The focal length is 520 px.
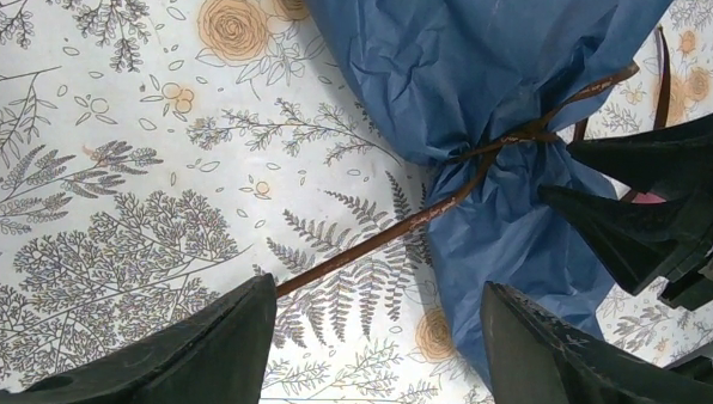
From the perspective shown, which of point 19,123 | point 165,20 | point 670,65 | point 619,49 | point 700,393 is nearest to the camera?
point 700,393

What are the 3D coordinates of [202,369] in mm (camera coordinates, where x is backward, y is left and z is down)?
(-92, 27, 30)

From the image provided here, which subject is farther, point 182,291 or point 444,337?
point 444,337

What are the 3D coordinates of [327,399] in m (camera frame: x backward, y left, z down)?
(-0.325, 0.019, 0.128)

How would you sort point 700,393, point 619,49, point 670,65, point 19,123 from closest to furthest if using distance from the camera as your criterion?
1. point 700,393
2. point 19,123
3. point 619,49
4. point 670,65

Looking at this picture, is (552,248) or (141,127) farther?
(552,248)

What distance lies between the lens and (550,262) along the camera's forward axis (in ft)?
1.016

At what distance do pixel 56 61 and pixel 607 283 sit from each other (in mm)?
340

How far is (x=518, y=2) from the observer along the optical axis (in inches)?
10.00

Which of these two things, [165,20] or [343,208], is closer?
[165,20]

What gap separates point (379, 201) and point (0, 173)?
0.205 metres

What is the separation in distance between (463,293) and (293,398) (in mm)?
125

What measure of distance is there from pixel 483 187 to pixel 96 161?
0.213 metres

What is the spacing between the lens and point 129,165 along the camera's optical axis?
0.283 m

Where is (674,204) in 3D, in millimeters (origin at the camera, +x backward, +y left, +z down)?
(-206, -133, 1)

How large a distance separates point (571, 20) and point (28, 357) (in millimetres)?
332

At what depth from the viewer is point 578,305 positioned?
1.046 ft

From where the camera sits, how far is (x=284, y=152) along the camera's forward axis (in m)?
0.313

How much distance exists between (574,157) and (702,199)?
12.0cm

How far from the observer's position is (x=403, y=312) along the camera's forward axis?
1.130ft

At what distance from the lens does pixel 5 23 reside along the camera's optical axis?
263 mm

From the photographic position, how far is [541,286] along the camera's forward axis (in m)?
0.314

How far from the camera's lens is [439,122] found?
0.963 feet
